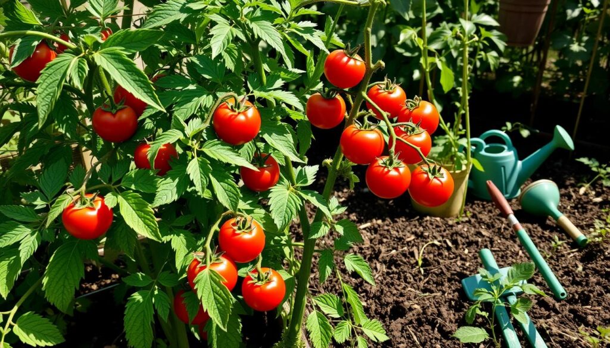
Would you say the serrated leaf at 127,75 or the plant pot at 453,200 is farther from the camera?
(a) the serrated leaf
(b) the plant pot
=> (b) the plant pot
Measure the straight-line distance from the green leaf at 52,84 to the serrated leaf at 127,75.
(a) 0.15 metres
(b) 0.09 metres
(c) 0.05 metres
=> (b) 0.09 metres
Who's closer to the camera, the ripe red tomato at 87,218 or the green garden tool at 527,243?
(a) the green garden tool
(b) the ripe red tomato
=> (b) the ripe red tomato
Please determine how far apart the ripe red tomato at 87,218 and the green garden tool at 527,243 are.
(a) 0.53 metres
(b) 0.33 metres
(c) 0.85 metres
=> (c) 0.85 metres
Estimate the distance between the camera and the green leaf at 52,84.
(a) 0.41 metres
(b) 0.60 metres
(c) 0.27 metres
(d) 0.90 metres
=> (d) 0.90 metres
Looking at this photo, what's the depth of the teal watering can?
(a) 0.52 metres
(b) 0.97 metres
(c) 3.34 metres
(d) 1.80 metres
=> (d) 1.80 metres
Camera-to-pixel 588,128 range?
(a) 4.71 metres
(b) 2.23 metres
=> (b) 2.23 metres
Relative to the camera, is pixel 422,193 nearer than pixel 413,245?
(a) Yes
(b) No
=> (a) Yes
